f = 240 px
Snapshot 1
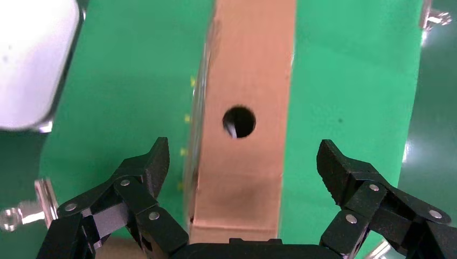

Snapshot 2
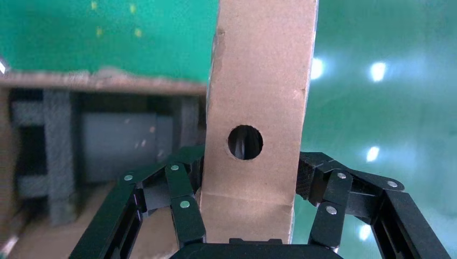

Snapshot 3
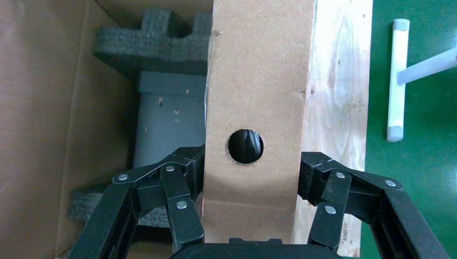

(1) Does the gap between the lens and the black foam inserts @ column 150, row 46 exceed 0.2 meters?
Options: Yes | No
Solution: Yes
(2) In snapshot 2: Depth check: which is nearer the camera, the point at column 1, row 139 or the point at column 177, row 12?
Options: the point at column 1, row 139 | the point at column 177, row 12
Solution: the point at column 1, row 139
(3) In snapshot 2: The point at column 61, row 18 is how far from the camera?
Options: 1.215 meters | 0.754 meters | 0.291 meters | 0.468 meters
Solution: 0.468 meters
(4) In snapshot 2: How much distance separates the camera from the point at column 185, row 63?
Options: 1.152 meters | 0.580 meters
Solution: 0.580 meters
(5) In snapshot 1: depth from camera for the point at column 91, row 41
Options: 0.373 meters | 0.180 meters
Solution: 0.373 meters
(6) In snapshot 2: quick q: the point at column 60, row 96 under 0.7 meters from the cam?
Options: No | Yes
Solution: Yes
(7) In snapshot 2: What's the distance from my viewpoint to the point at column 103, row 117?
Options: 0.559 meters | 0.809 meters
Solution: 0.559 meters
